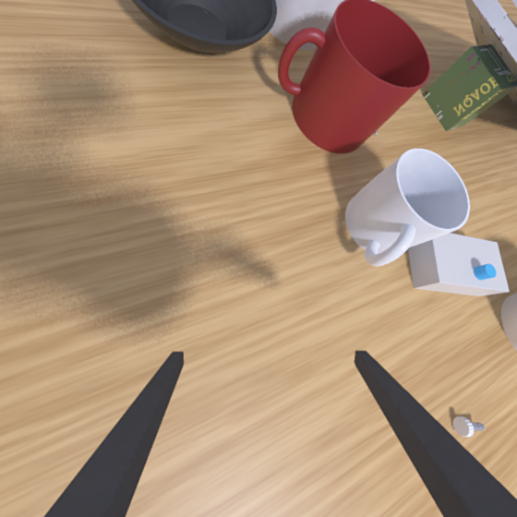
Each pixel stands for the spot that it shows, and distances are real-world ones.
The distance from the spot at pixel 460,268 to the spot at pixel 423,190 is 8.0 cm.
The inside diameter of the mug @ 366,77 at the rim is 9.1 cm.
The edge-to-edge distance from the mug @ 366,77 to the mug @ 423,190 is 4.3 cm.
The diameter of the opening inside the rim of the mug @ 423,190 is 6.8 cm.
